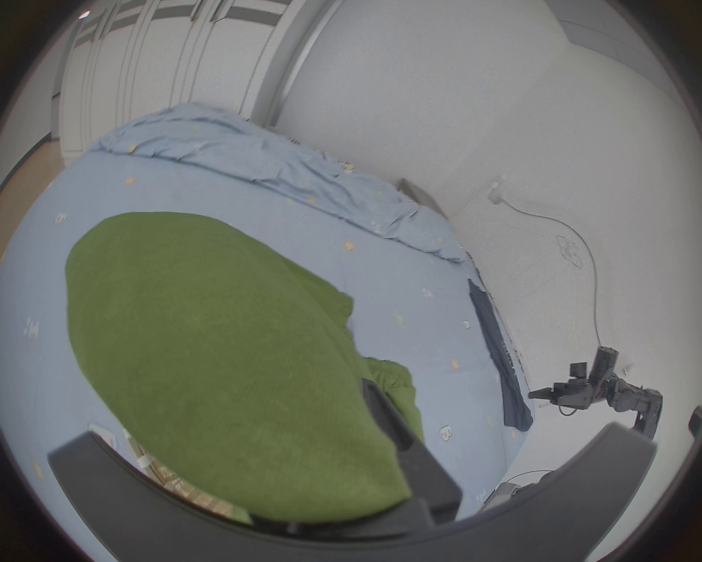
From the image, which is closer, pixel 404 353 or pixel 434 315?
pixel 404 353

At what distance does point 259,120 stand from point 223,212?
100.4 cm

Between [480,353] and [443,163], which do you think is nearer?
[480,353]

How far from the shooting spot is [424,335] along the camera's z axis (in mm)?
480

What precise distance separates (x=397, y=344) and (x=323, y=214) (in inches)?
16.48

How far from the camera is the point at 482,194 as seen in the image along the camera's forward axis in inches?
46.64

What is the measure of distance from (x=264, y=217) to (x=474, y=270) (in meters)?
1.220

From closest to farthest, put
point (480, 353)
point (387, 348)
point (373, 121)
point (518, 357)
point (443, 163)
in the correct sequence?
1. point (387, 348)
2. point (480, 353)
3. point (518, 357)
4. point (373, 121)
5. point (443, 163)

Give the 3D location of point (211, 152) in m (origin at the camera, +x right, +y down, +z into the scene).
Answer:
(-0.394, -0.363, 0.395)

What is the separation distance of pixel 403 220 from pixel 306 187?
40.0 centimetres

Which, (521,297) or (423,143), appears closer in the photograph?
(521,297)

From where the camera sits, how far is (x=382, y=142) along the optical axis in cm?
128.6

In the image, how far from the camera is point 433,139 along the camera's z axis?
127.7cm

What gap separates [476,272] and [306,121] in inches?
62.48

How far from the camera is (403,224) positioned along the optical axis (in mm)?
720

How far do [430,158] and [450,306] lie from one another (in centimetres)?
143.6

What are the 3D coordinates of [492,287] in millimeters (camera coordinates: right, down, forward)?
(914, 43, 1048)

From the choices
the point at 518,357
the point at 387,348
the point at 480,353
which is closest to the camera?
the point at 387,348

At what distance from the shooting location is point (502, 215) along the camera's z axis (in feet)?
3.387

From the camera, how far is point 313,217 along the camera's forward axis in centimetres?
51.8

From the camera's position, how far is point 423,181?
1.599 metres

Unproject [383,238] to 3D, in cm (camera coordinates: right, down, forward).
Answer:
(11.7, -15.4, 66.6)

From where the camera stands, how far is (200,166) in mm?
393
